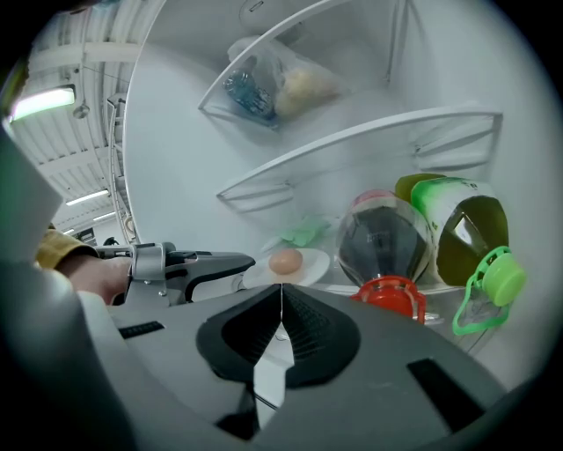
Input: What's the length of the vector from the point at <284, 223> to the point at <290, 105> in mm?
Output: I'd say 351 mm.
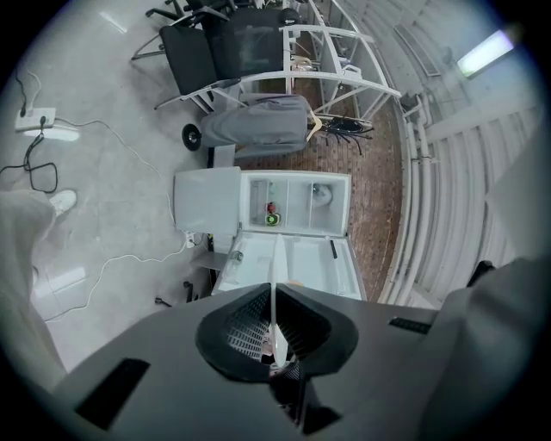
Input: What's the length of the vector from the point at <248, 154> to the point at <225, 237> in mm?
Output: I'd say 1030 mm.
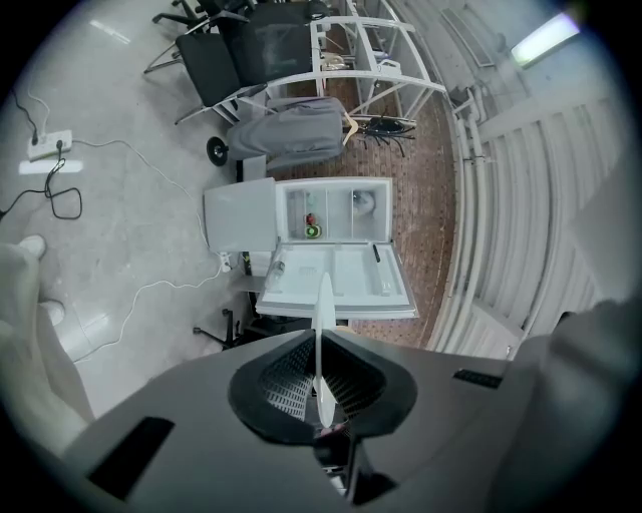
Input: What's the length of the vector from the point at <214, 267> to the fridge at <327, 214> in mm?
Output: I'd say 1186 mm.
